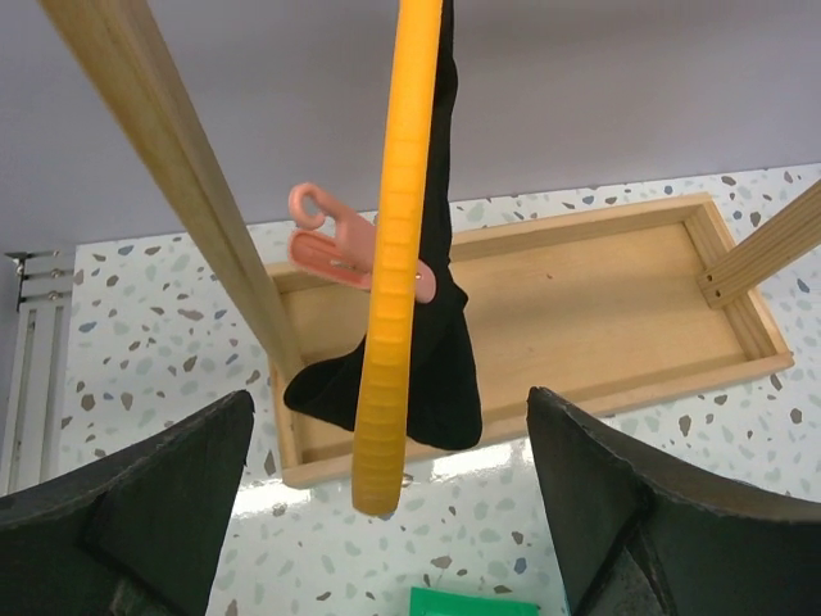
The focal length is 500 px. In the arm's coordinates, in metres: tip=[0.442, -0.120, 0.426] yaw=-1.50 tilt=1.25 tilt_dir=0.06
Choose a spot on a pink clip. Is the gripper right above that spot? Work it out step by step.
Pink clip: at (314, 257)
Going straight down, the gripper lands at: (391, 394)
Offset right in the image ≈ -0.030 m
Offset up in the image ≈ 0.056 m
Image right, in the arm's axes = (cos(yaw), sin(yaw)) = (cos(-1.50), sin(-1.50)) = (0.071, -0.997)
Image up, in the arm's axes = (-sin(yaw), cos(yaw)) = (0.997, 0.071)
Move = offset right · image right + offset up · image up = -0.030 · (0.071, -0.997) + 0.056 · (0.997, 0.071) = (0.054, 0.034) m
Target = tip + move = (0.442, -0.120) + (0.054, 0.034) = (0.496, -0.086) m
Length of the move = √(0.054² + 0.034²) = 0.064 m
Lined up (within 0.02 m)? 0.064 ≥ 0.02, so no
